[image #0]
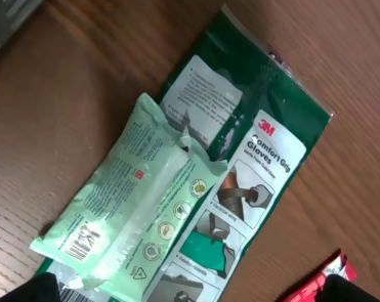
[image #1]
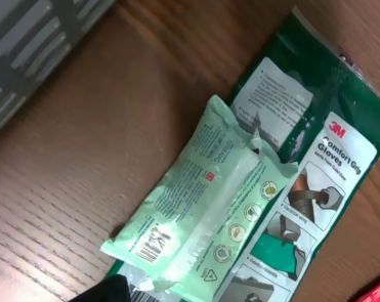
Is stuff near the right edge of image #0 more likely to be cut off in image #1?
Yes.
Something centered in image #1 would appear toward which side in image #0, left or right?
Left.
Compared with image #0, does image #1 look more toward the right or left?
Left.
